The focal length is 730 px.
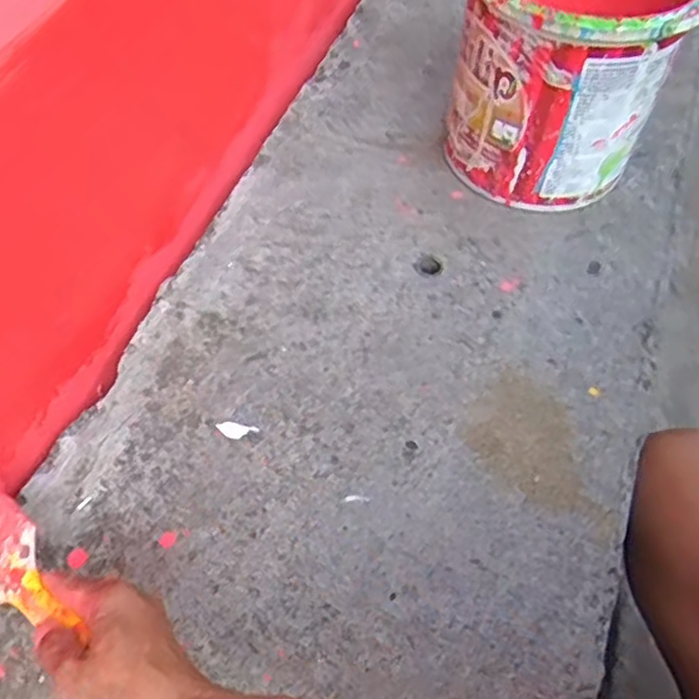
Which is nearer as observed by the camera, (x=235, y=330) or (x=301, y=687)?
(x=301, y=687)

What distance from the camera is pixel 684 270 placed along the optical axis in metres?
1.04

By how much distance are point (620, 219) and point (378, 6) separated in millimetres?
425

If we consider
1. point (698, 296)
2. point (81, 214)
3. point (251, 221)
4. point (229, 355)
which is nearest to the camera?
point (81, 214)

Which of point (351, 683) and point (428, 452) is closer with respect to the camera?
point (351, 683)

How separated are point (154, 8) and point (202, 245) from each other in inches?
7.63

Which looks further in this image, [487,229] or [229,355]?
[487,229]

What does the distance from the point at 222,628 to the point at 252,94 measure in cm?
52.2

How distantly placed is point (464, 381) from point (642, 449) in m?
0.15

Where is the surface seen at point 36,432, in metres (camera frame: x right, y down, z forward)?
(-0.230, 0.061, 0.530)

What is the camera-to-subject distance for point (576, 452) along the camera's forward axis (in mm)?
549

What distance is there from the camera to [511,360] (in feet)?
1.94

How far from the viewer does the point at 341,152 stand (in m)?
0.72

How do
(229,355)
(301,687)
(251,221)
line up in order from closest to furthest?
(301,687)
(229,355)
(251,221)

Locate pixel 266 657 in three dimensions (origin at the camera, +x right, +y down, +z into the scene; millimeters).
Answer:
(-52, 192, 453)

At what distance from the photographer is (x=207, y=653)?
45.2 cm

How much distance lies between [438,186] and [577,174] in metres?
0.13

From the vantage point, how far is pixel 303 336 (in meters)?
0.60

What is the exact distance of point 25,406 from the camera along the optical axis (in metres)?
0.51

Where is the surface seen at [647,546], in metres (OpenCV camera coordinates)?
(0.221, 0.146, 0.549)

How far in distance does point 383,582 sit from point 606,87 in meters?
0.41

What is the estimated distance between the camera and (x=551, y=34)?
1.809 feet

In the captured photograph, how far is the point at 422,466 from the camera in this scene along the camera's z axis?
53.4 cm
